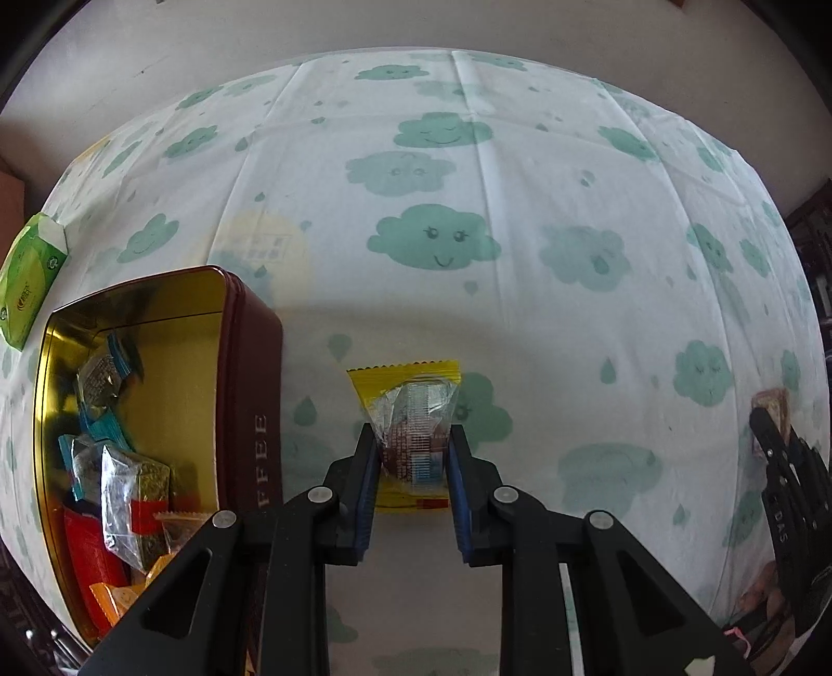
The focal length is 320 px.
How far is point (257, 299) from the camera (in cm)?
12.6
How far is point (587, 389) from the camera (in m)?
0.143
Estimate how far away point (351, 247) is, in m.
0.162
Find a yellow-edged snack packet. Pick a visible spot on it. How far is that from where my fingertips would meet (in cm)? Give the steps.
Where the fingertips would meet: pixel (413, 436), depth ≈ 13.1 cm
Yellow-edged snack packet: pixel (408, 402), depth ≈ 11.1 cm
Forward = object depth - fingertip depth = 11.1 - 13.1 = -2.0 cm
Right of the fingertips ≈ -0.2 cm
Down from the fingertips ≈ -1.7 cm
Distance = √(forward² + right² + down²) = √((-2.0)² + (-0.2)² + (-1.7)²) = 2.6 cm
